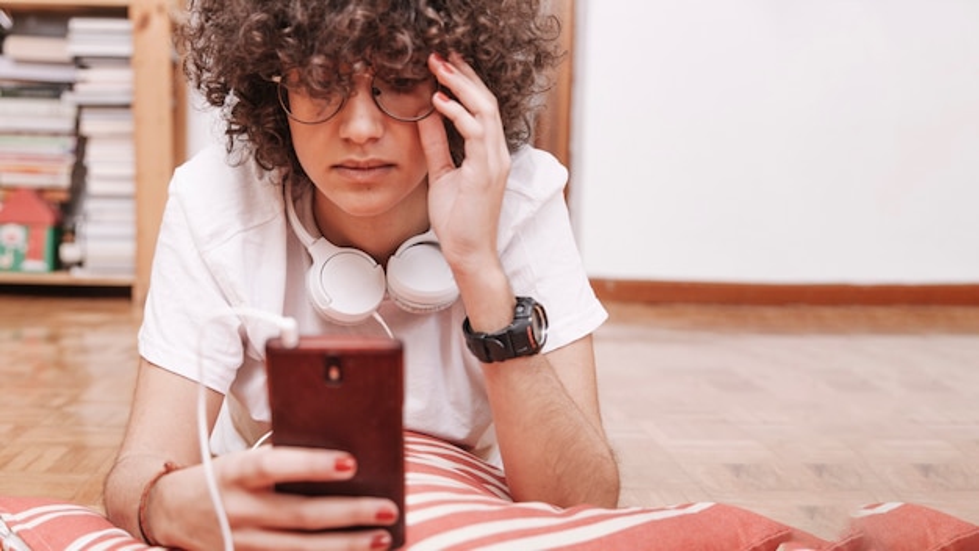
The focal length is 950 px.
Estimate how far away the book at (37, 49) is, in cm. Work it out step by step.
Edge pixels: (3, 47), (69, 50)
Actual size ≈ 19.0 cm
Size in pixels = √((69 - 3)² + (50 - 47)²) = 66 px
Distance = focal length · actual size / size in pixels = 950 · 19.0 / 66 = 273.5 cm
